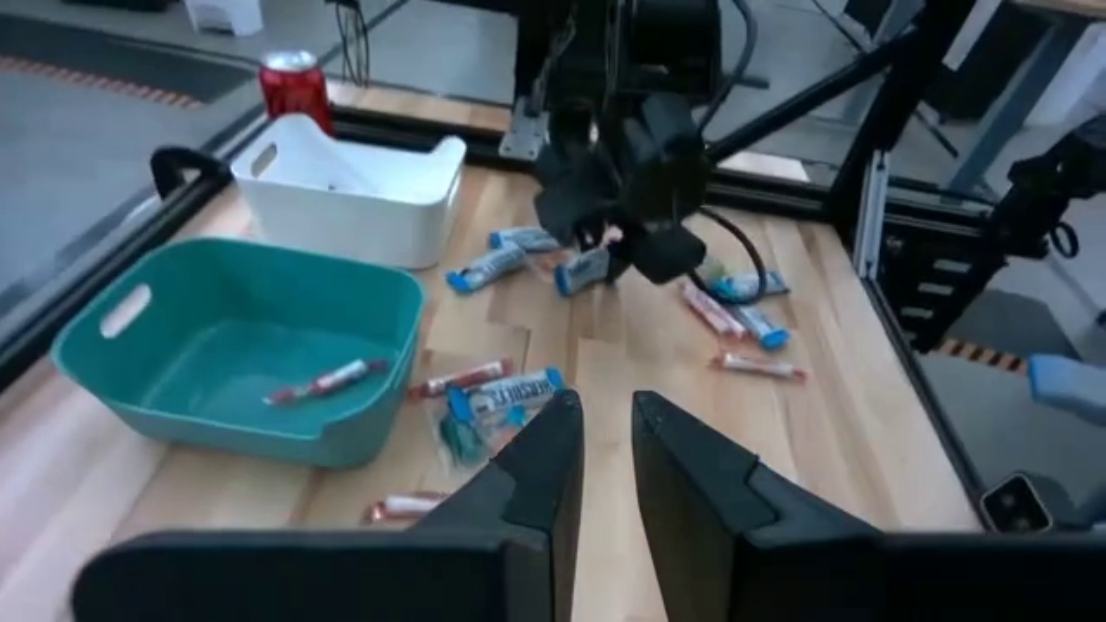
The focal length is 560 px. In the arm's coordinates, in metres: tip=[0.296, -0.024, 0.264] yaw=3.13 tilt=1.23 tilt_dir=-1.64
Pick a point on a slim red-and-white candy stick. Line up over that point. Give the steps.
Slim red-and-white candy stick: at (728, 361)
Spot straight below the gripper: below the picture
Offset right in the picture ≈ 0.180 m
Offset up in the picture ≈ 0.287 m
Picture right, in the arm's axes = (cos(yaw), sin(yaw)) = (cos(3.13), sin(3.13)) = (-1.000, 0.012)
Picture up, in the arm's axes = (-sin(yaw), cos(yaw)) = (-0.012, -1.000)
Move = offset right · picture right + offset up · picture up = 0.180 · (-1.000, 0.012) + 0.287 · (-0.012, -1.000) = (-0.183, -0.285) m
New position = tip + move = (0.296, -0.024) + (-0.183, -0.285) = (0.113, -0.309) m
Length of the move = √((-0.183)² + (-0.285)²) = 0.339 m
Lined up before the move (within 0.02 m)? 0.339 ≥ 0.02, so no
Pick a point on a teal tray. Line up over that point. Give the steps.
Teal tray: at (260, 317)
Spot straight below the gripper: below the picture
Offset right in the picture ≈ -0.221 m
Offset up in the picture ≈ 0.279 m
Picture right, in the arm's axes = (cos(yaw), sin(yaw)) = (cos(3.13), sin(3.13)) = (-1.000, 0.012)
Picture up, in the arm's axes = (-sin(yaw), cos(yaw)) = (-0.012, -1.000)
Move = offset right · picture right + offset up · picture up = -0.221 · (-1.000, 0.012) + 0.279 · (-0.012, -1.000) = (0.218, -0.282) m
New position = tip + move = (0.296, -0.024) + (0.218, -0.282) = (0.514, -0.306) m
Length of the move = √(0.218² + (-0.282)²) = 0.356 m
Lined up before the move (within 0.02 m)? 0.356 ≥ 0.02, so no
